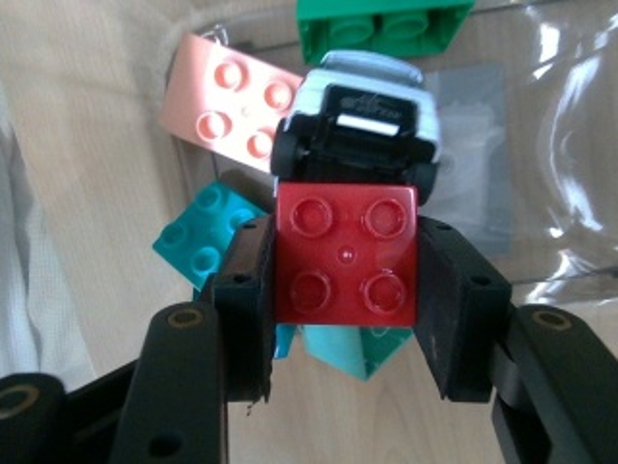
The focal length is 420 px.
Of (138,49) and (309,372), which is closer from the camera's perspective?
(138,49)

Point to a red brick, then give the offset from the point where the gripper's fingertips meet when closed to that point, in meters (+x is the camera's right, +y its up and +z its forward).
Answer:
(346, 254), offset (0.002, 0.001, -0.018)

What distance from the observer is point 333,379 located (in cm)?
18.0

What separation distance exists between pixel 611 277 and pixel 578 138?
5.6cm

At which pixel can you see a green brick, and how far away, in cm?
(381,22), 12.4 cm

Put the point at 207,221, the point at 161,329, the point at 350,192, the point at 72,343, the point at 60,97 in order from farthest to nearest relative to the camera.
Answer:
the point at 72,343
the point at 60,97
the point at 207,221
the point at 350,192
the point at 161,329

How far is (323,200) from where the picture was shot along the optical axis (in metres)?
0.09

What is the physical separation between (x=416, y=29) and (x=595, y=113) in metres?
0.08

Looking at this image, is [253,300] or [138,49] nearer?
[253,300]

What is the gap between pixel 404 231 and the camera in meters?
0.09

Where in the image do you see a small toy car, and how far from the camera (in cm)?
(360,116), 9.9 cm

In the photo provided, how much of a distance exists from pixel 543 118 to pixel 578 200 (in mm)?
34

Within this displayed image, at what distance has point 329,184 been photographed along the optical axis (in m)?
0.09

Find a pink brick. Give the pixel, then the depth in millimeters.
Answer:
(224, 103), 131 millimeters

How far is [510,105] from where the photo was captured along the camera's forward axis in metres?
0.15

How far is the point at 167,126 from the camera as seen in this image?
14.3 centimetres

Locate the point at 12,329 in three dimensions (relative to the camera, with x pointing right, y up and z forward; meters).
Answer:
(-0.131, -0.043, 0.182)

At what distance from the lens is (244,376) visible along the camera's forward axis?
0.08 meters

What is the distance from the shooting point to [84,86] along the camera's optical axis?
155 millimetres

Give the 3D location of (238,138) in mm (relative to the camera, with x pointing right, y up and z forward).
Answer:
(-23, 30, 134)

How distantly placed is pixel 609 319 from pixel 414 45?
0.13m
